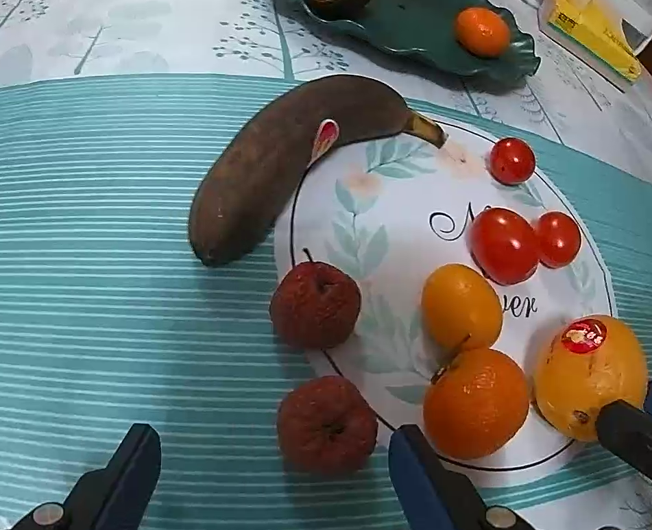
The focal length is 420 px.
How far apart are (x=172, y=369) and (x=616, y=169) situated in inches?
14.38

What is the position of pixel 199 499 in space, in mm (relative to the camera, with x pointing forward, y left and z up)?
(118, 40, -76)

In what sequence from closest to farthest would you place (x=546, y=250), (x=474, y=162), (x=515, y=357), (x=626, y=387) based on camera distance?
1. (x=626, y=387)
2. (x=515, y=357)
3. (x=546, y=250)
4. (x=474, y=162)

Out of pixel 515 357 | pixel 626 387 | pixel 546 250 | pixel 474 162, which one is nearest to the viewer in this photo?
pixel 626 387

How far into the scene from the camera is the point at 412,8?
0.314 meters

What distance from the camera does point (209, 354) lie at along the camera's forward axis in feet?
0.471

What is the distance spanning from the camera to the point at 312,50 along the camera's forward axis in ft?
0.827

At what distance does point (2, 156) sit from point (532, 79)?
40.0cm

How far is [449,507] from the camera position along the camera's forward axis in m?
0.074

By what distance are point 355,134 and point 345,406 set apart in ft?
0.435

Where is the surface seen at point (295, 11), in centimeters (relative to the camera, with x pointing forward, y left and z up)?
(27.9, 1.6, 19.4)

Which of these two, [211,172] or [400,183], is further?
[400,183]

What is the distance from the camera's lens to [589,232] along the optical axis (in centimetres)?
23.7

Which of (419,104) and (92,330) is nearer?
(92,330)

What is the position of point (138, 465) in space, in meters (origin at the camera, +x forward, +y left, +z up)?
(0.080, 0.042, -0.045)

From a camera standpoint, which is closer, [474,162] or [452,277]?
[452,277]

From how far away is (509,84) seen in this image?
11.86 inches

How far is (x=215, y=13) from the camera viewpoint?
0.258 meters

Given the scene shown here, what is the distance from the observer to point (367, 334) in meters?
0.162

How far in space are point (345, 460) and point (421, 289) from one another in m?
0.087

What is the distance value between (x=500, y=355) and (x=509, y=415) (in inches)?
0.84

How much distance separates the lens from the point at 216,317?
151 millimetres

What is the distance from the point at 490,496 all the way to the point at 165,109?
9.25 inches
